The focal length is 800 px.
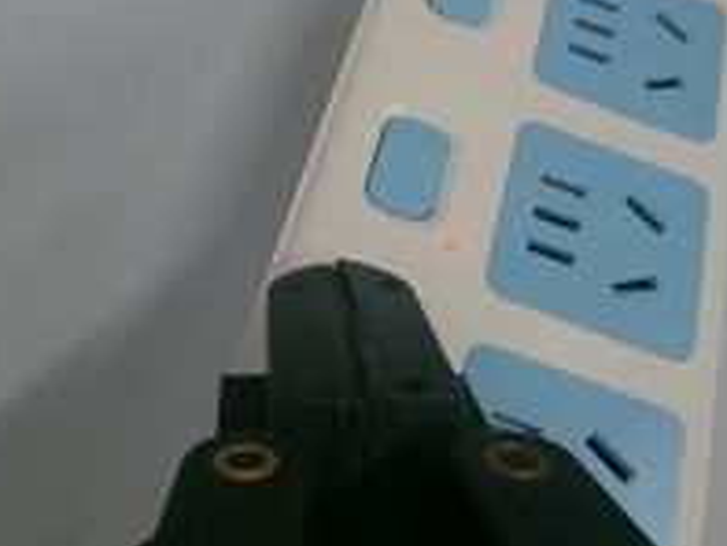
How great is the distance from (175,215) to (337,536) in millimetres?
85

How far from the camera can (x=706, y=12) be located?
16.1 cm

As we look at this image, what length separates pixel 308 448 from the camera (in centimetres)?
7.8

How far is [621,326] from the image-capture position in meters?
0.13

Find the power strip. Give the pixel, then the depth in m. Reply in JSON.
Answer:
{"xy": [584, 116], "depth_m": 0.144}

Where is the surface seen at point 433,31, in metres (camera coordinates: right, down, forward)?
(0.012, -0.042, 0.143)

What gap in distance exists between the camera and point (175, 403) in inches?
5.33

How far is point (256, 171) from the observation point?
15.7 cm

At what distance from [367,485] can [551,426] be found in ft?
0.16

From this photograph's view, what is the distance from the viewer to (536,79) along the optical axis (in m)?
0.14

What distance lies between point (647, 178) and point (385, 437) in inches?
3.31

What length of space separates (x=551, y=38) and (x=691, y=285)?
0.05m

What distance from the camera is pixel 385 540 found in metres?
0.08

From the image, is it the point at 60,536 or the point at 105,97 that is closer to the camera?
the point at 60,536

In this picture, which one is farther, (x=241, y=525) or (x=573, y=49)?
(x=573, y=49)

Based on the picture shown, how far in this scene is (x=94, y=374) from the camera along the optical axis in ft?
0.44

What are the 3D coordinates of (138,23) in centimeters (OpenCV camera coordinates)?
(-4.7, -5.2, 16.3)

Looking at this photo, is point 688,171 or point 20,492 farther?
point 688,171
